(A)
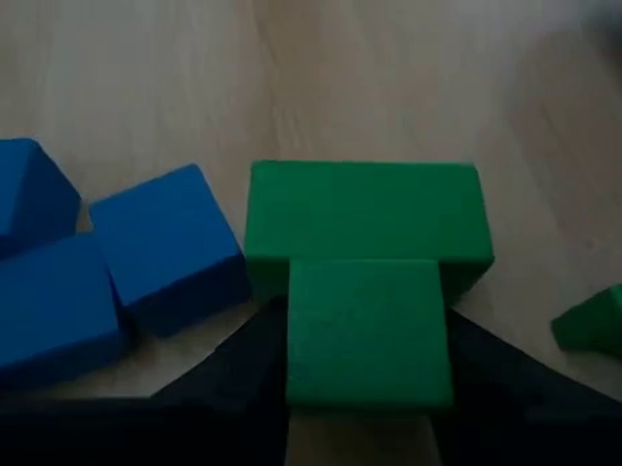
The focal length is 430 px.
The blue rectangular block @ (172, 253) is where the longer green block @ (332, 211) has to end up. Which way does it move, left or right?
left
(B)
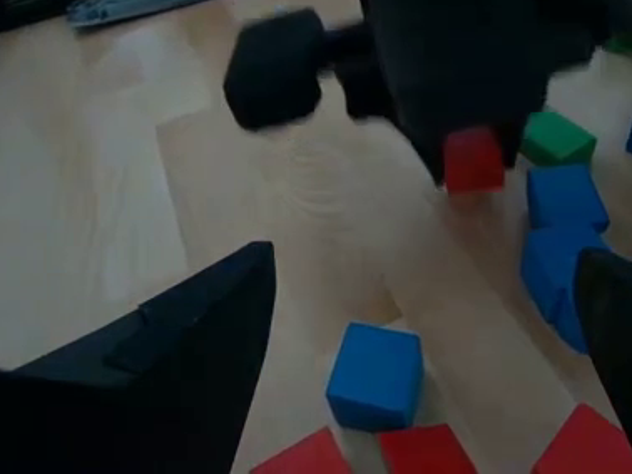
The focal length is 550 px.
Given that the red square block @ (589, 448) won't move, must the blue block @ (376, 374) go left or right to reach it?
right
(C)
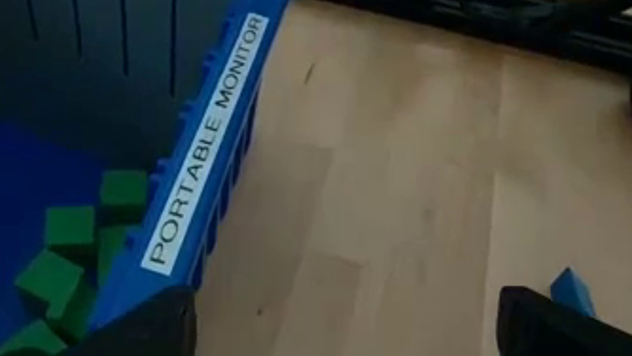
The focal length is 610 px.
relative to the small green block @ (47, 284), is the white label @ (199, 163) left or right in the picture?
right
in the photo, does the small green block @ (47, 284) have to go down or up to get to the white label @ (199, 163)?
up
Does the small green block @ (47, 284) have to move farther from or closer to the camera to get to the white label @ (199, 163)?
closer
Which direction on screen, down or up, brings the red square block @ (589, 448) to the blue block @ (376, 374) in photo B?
up
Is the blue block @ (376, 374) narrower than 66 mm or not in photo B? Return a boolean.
True
